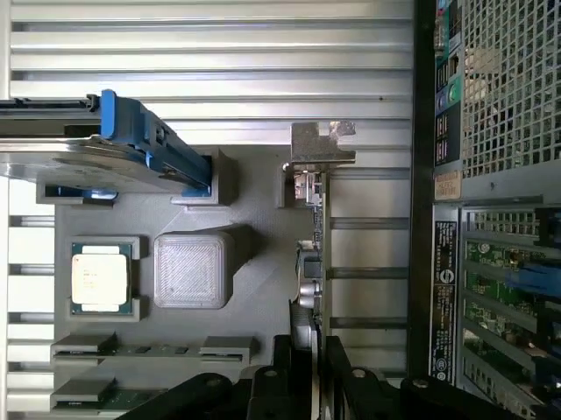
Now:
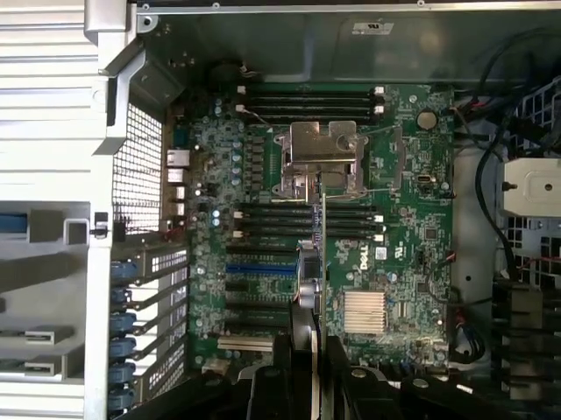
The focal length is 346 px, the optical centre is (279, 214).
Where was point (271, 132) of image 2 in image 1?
out of view
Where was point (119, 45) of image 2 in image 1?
out of view
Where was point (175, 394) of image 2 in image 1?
on the gripper
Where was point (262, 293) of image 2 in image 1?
out of view
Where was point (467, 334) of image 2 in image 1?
out of view
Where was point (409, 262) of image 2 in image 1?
out of view
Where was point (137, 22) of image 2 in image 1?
out of view
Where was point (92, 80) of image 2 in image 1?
out of view
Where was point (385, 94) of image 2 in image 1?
out of view
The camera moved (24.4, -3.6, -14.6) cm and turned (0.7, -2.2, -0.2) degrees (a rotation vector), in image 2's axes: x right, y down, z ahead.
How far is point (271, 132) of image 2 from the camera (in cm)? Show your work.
In image 1: out of view, so can't triangulate
Estimated depth ≈ 38.1 cm
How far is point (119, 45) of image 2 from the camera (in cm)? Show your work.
In image 1: out of view, so can't triangulate
Estimated depth ≈ 24.3 cm
